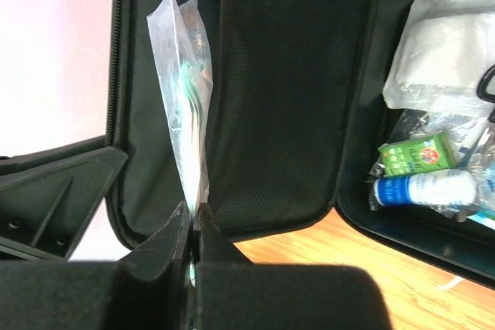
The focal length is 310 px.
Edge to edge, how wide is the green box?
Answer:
approx. 3.4 cm
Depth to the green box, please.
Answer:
approx. 29.5 cm
